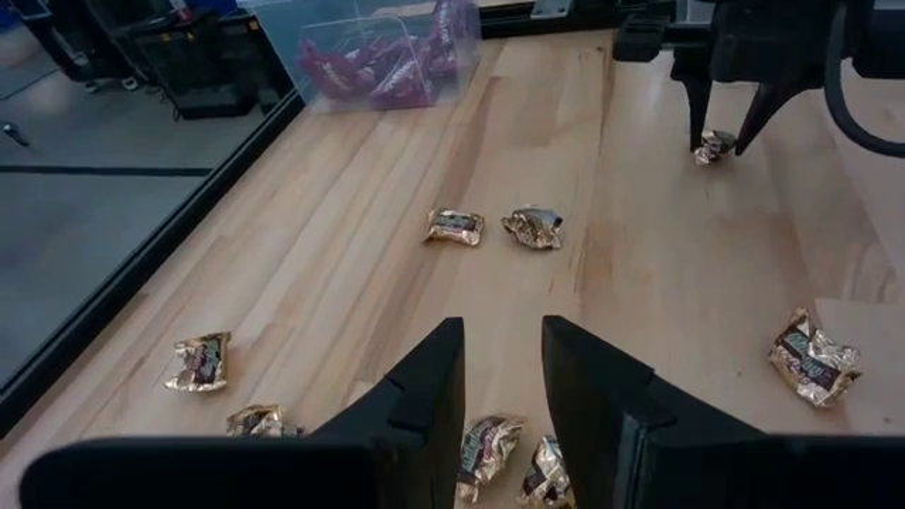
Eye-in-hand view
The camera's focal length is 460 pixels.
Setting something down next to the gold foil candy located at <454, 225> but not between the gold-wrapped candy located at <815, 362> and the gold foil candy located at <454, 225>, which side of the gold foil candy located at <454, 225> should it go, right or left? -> left
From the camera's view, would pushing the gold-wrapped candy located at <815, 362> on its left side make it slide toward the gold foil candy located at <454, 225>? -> no
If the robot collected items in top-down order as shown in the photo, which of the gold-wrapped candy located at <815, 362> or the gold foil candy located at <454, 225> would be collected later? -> the gold-wrapped candy
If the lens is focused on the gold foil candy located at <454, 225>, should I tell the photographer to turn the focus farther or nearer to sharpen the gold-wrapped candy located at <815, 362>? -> nearer
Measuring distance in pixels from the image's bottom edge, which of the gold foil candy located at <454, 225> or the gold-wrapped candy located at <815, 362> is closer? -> the gold-wrapped candy
